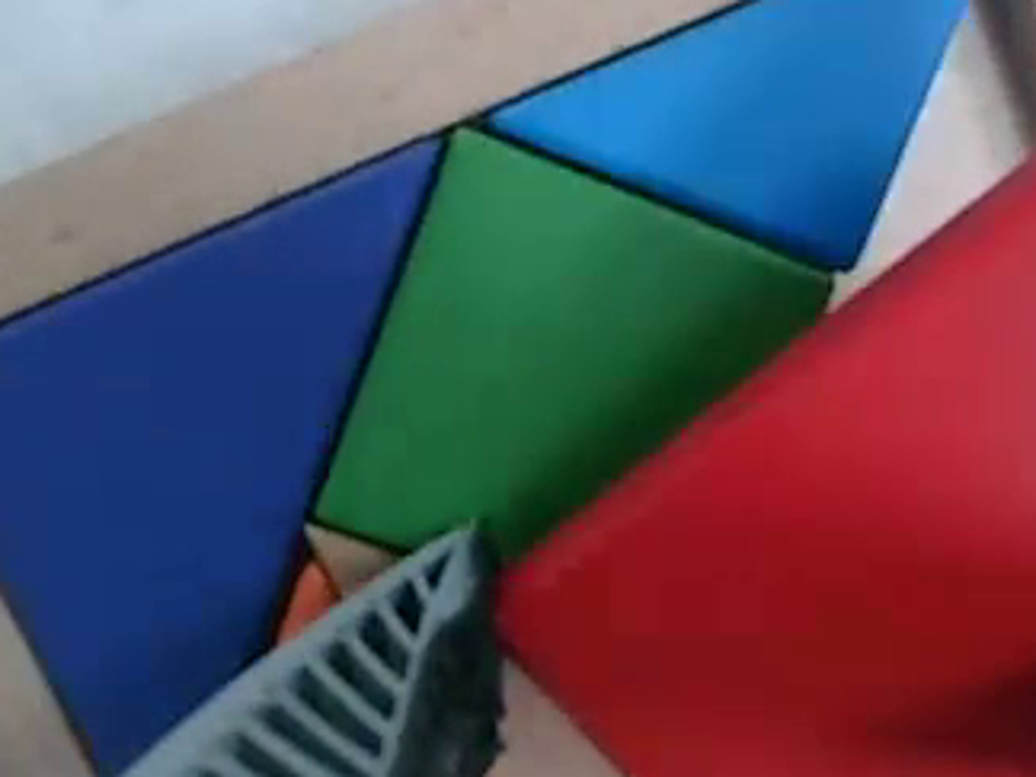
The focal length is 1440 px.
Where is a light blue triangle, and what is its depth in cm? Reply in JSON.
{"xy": [762, 116], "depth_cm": 12.3}
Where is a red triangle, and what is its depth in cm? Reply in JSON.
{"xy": [836, 621], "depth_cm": 11.1}
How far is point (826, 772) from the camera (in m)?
0.12
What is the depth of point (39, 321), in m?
0.12
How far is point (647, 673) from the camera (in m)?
0.11
